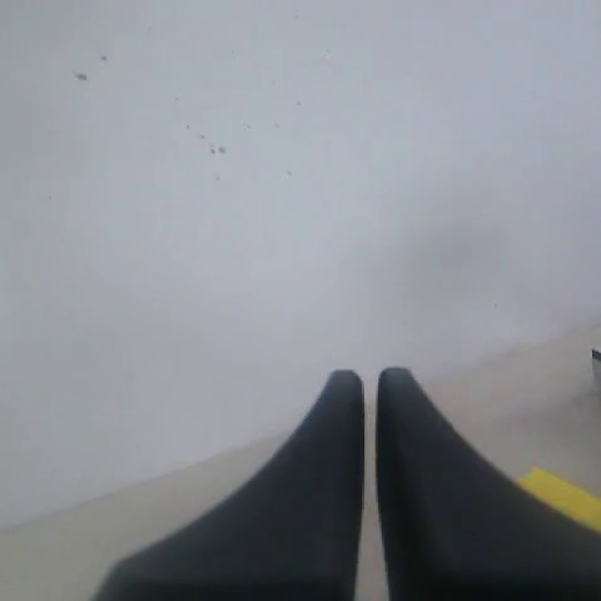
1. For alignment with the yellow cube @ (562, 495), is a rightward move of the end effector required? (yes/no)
yes
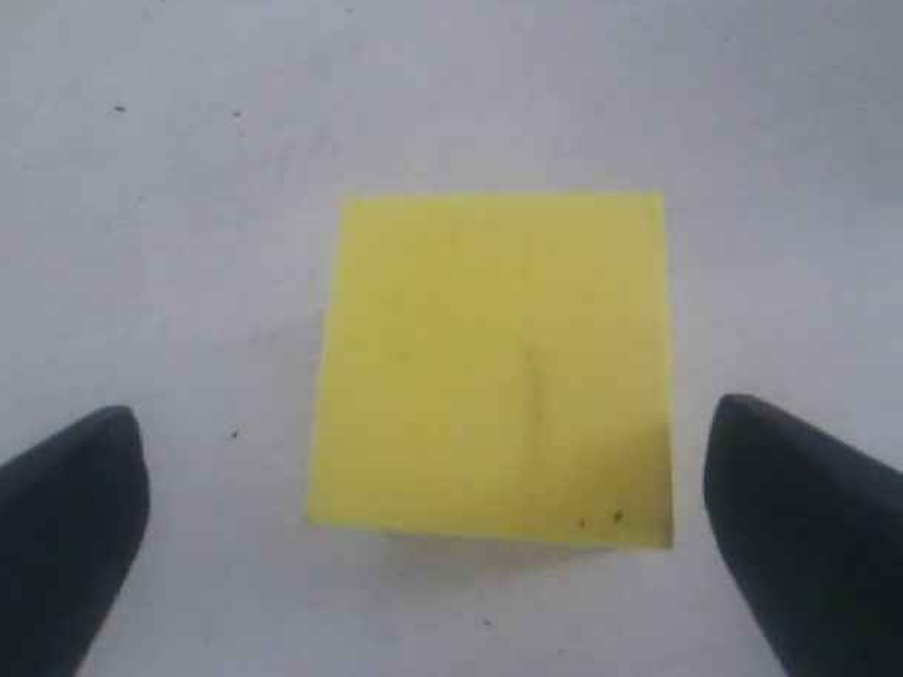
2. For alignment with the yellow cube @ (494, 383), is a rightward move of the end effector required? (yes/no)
yes
